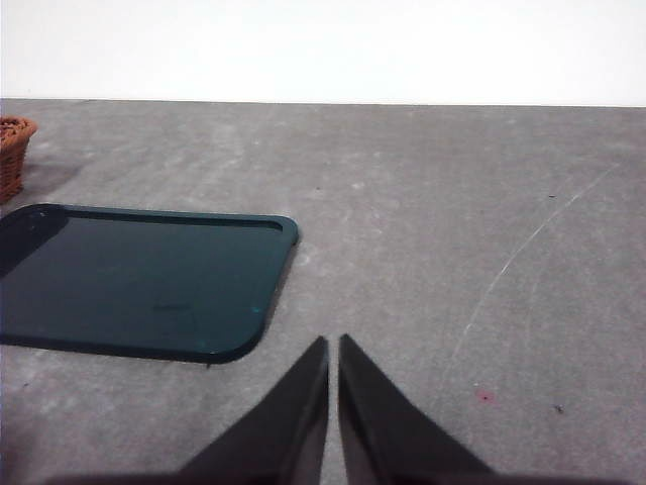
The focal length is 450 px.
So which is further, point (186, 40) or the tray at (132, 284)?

Comparing point (186, 40) with the tray at (132, 284), the object at greater depth is point (186, 40).

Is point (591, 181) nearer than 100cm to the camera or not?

yes

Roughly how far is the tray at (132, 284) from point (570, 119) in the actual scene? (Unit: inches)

The tray at (132, 284) and point (570, 119) sit about 22.8in from each other.

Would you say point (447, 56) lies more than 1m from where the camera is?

no

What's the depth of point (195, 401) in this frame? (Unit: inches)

Point (195, 401) is at a depth of 9.9in.

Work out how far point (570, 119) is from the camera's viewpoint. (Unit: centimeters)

The z-distance from the camera to point (570, 119) is 61.5cm.

